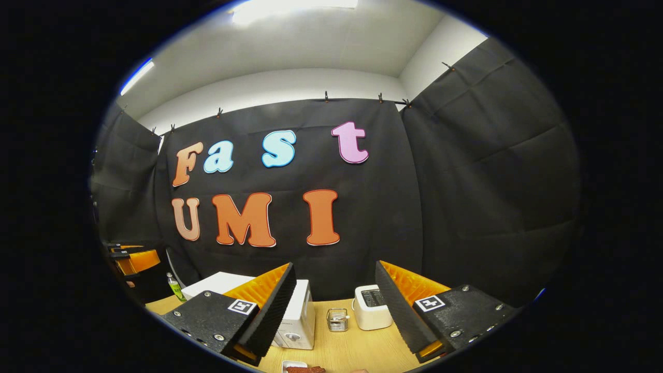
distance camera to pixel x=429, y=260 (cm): 69.5
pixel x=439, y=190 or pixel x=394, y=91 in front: pixel x=439, y=190
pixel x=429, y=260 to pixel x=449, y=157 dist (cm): 60.9
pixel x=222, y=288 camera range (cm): 36.8
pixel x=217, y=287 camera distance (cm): 36.2
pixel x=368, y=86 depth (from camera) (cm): 161.2
